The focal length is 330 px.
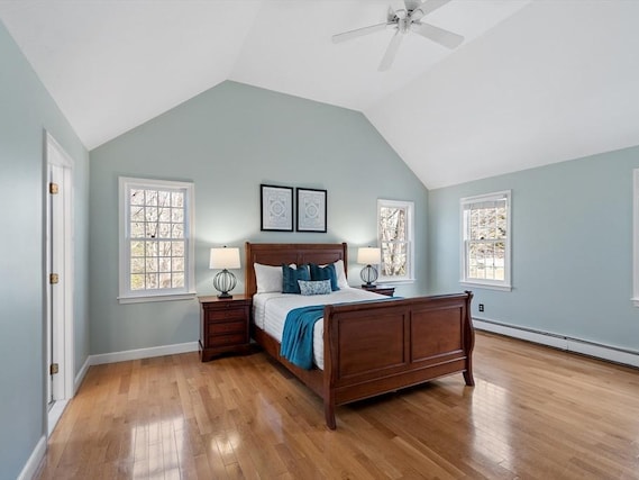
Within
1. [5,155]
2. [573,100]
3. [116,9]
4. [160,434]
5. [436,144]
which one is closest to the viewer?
[5,155]

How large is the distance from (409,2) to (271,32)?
149 cm

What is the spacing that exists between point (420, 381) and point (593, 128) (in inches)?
139

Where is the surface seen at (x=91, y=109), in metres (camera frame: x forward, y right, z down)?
(2.83, -2.00, -1.14)

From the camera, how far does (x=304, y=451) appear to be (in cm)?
218

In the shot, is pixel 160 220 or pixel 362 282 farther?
pixel 362 282

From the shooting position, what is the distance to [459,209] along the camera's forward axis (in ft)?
19.1

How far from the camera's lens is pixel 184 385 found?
10.5 ft

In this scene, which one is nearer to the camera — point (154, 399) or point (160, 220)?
point (154, 399)

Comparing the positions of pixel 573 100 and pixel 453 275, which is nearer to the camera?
pixel 573 100

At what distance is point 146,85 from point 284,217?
2367 mm

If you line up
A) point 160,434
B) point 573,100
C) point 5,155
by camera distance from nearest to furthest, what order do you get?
point 5,155 → point 160,434 → point 573,100

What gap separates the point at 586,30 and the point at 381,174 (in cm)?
319

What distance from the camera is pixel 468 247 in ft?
18.7

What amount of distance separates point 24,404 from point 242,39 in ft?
11.4

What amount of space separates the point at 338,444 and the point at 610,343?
12.2ft

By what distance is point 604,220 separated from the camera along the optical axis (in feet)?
13.2

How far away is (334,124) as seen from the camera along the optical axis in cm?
534

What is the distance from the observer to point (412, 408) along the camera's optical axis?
9.13 ft

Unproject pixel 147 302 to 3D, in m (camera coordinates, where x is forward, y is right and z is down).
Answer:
(3.96, -2.10, 0.77)

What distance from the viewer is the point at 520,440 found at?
2323mm

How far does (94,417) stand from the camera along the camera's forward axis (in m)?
2.58

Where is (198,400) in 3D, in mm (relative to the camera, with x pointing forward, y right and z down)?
(2874, -1074, 1417)
